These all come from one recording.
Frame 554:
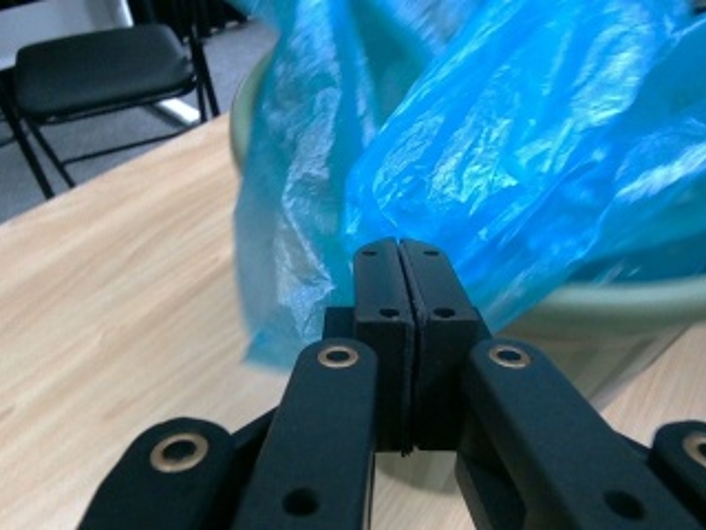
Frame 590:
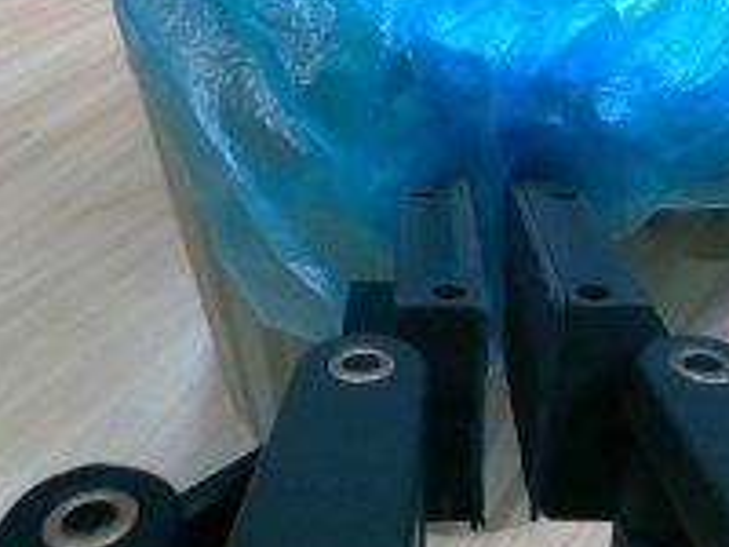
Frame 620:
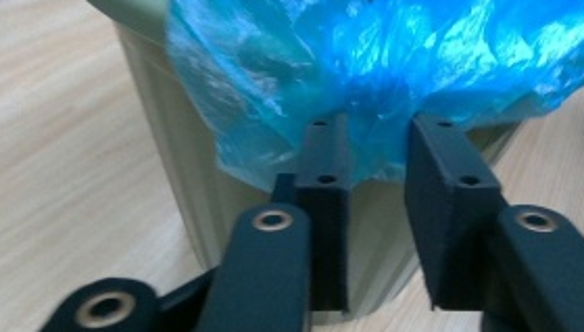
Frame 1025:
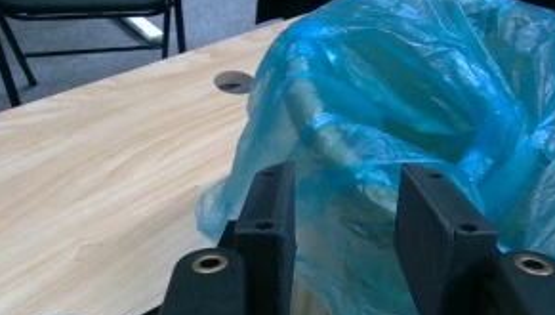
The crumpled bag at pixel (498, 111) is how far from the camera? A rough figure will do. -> 18 centimetres
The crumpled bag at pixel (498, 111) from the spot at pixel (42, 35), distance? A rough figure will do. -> 178 centimetres
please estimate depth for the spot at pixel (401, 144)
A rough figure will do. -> 13 centimetres
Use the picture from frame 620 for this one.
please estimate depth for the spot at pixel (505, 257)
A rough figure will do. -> 7 centimetres
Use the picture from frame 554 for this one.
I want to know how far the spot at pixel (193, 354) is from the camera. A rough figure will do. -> 34 centimetres
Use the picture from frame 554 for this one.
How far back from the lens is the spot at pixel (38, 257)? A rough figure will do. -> 41 centimetres
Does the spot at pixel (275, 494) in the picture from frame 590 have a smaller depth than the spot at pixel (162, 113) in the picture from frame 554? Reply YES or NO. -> YES
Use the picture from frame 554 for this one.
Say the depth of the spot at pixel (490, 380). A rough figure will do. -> 7 centimetres
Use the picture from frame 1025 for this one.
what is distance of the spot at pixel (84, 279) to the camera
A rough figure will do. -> 30 centimetres
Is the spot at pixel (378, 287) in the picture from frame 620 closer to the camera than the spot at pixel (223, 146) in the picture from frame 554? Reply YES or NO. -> YES
